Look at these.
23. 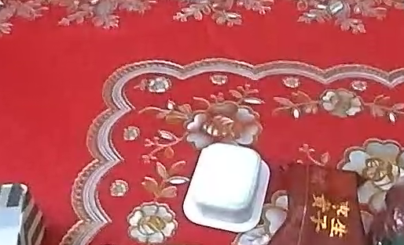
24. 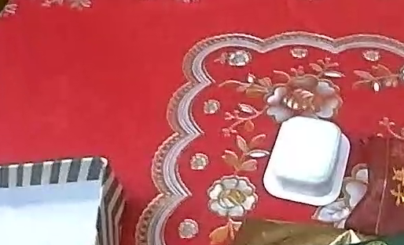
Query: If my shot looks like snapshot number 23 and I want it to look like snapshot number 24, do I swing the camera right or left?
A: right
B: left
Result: B: left
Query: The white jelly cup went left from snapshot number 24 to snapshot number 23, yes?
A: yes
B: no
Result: A: yes
